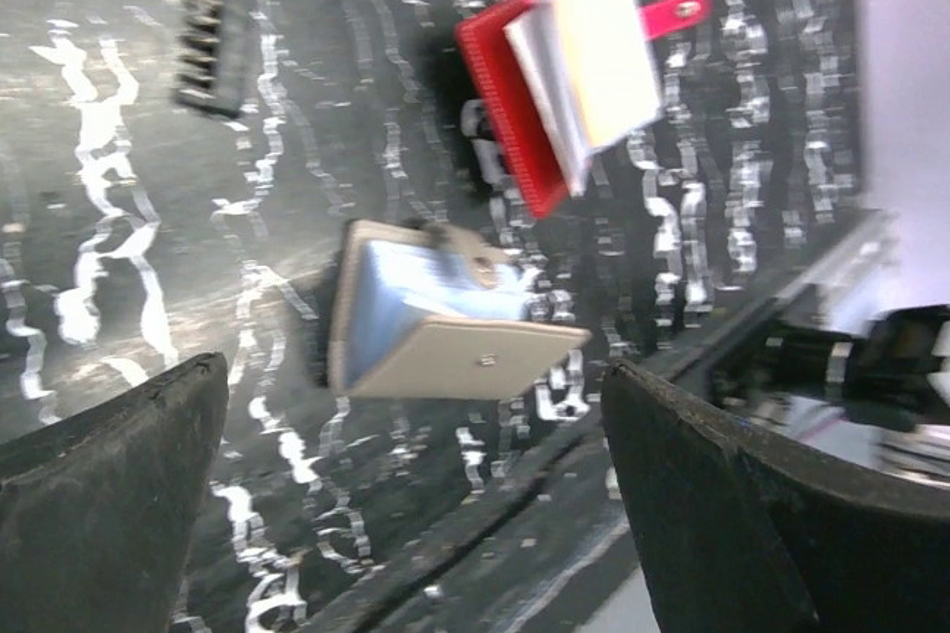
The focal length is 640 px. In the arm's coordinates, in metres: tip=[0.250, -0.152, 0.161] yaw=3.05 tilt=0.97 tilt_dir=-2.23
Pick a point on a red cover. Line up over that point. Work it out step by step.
Red cover: at (495, 71)
Going straight down, the gripper lands at: (198, 305)
Gap right in the picture ≈ 0.133 m
Gap up in the picture ≈ 0.107 m
Picture right, in the arm's axes = (cos(yaw), sin(yaw)) = (cos(3.05), sin(3.05)) = (-0.996, 0.091)
Picture up, in the arm's axes = (-sin(yaw), cos(yaw)) = (-0.091, -0.996)
Move = gap right × picture right + gap up × picture up = 0.133 × (-0.996, 0.091) + 0.107 × (-0.091, -0.996) = (-0.142, -0.094) m
New position = tip + move = (0.250, -0.152) + (-0.142, -0.094) = (0.108, -0.246) m
Distance to move = √((-0.142)² + (-0.094)²) = 0.170 m
Lined up to begin with (within 0.02 m)? 0.170 ≥ 0.02, so no
